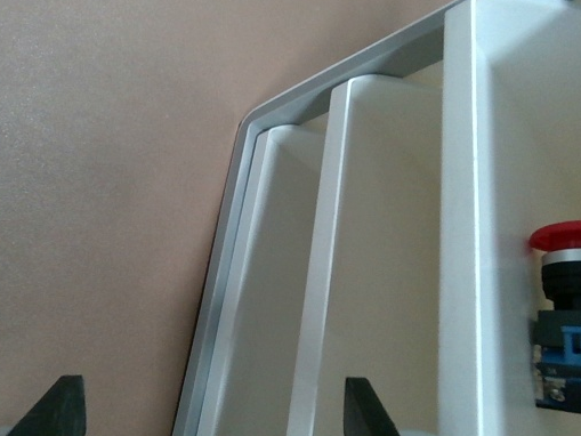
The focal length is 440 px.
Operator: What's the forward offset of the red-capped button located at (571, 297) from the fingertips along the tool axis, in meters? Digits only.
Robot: 0.015
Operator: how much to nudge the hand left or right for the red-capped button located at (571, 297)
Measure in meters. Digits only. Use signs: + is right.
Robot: 0.142
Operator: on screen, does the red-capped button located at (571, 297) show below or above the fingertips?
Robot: above
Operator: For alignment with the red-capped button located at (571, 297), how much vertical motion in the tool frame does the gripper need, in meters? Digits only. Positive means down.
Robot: -0.036
